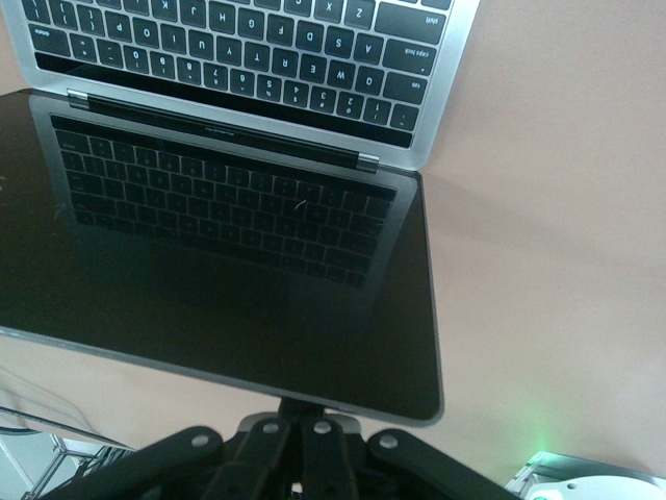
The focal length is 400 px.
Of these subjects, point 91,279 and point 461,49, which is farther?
point 461,49

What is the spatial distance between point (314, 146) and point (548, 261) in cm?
21.5

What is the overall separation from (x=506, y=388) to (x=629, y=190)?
9.51 inches

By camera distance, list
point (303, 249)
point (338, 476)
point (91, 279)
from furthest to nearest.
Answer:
point (303, 249) > point (91, 279) > point (338, 476)

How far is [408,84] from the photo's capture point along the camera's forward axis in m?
0.261

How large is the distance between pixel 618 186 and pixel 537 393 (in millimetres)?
246

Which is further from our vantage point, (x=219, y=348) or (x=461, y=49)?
(x=461, y=49)

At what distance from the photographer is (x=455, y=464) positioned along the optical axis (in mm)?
100

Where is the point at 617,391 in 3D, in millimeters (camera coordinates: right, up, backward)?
(292, -145, -414)

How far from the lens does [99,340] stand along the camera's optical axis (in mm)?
136

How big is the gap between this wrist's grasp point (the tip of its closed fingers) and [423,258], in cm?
9.1

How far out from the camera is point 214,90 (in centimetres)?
28.1

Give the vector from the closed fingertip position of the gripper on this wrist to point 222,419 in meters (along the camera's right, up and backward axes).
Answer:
(-0.145, -0.171, -0.387)

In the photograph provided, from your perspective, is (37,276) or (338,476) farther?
(37,276)

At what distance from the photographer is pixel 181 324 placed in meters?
0.148

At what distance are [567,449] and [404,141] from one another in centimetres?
44.4

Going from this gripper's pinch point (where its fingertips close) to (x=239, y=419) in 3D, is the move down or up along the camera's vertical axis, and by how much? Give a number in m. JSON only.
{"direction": "down", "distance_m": 0.168}

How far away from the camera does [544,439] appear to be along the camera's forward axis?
1.570ft

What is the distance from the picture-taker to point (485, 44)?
0.816ft

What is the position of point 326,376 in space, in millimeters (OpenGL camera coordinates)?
(-3, -44, -141)

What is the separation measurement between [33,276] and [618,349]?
1.493 feet

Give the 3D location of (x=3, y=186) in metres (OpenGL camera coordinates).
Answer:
(-0.164, 0.032, -0.197)

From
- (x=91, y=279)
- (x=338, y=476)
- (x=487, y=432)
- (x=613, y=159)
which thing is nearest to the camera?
(x=338, y=476)

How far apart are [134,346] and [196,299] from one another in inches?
1.18

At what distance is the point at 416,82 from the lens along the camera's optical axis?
259 millimetres

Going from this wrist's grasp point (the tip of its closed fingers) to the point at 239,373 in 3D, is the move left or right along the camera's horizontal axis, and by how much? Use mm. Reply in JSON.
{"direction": "left", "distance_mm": 22}

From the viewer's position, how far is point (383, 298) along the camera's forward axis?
0.179m
